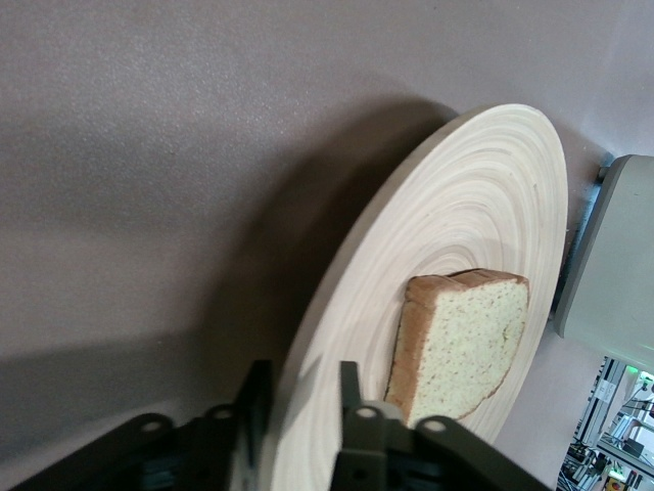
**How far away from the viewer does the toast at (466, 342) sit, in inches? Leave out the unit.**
9.9

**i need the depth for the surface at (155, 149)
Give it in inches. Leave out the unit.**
4.9

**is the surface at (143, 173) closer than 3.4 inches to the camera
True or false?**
false

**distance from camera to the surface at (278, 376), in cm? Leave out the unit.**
19.1

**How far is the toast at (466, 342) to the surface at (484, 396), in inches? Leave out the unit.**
3.3

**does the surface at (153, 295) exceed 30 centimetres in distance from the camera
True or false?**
false

